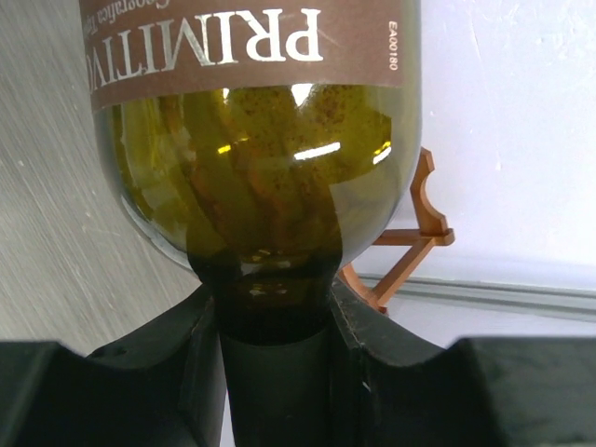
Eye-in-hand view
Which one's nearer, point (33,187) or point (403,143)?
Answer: Point (403,143).
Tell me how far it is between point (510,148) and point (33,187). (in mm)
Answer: 583 mm.
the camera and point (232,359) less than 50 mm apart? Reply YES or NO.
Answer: NO.
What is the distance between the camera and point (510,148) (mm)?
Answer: 540 mm.
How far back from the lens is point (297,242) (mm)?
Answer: 87 mm.
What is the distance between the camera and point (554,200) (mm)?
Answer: 534 mm.
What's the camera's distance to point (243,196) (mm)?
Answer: 81 mm.
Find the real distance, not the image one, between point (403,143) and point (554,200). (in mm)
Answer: 540 mm.
